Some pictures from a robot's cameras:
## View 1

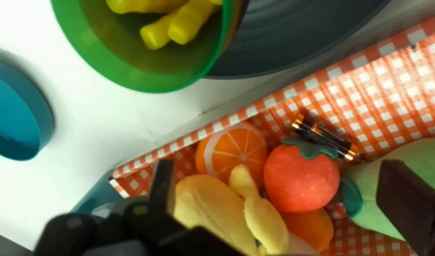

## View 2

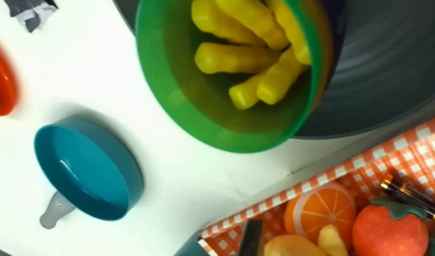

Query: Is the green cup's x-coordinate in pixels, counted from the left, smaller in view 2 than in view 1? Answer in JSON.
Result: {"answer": "no"}
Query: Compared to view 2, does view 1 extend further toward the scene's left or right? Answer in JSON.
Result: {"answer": "right"}
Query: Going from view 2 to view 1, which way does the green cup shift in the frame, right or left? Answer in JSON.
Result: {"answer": "left"}
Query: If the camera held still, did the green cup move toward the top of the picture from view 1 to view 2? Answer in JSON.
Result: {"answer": "no"}
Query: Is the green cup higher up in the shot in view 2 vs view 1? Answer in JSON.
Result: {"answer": "no"}
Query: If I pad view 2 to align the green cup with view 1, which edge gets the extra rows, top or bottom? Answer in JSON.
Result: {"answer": "bottom"}
